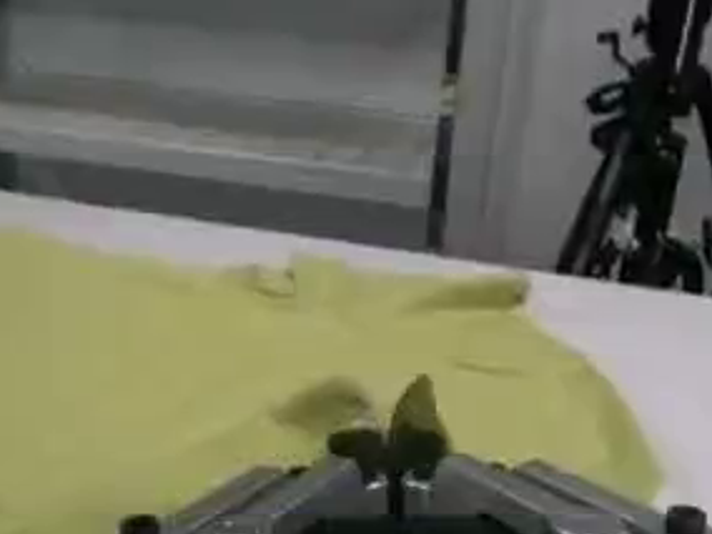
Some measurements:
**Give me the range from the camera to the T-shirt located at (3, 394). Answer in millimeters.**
about 373 mm

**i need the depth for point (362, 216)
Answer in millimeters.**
about 1424 mm

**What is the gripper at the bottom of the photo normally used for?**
Grasping and moving objects

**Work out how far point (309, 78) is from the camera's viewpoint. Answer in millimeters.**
about 1417 mm

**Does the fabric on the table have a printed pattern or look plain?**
The fabric looks plain, with a few folds and wrinkles.

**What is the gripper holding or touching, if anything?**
The gripper seems to be pinching a bit of the yellow fabric between its tips.

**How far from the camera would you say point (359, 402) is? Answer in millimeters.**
about 370 mm

